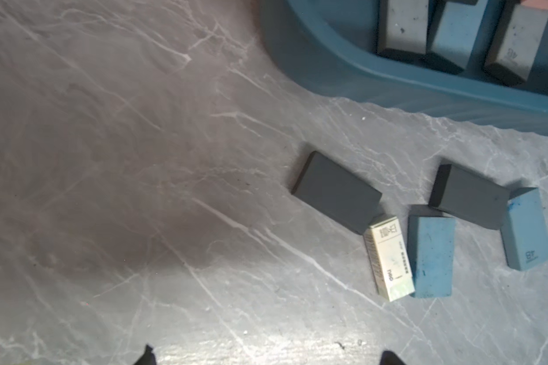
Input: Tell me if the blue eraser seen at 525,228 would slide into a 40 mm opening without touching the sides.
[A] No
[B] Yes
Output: [B] Yes
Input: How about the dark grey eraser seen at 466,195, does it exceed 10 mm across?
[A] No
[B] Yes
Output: [B] Yes
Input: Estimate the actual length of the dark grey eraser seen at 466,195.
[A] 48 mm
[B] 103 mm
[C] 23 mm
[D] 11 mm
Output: [A] 48 mm
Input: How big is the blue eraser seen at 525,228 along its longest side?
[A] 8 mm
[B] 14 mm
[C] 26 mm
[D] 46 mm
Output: [D] 46 mm
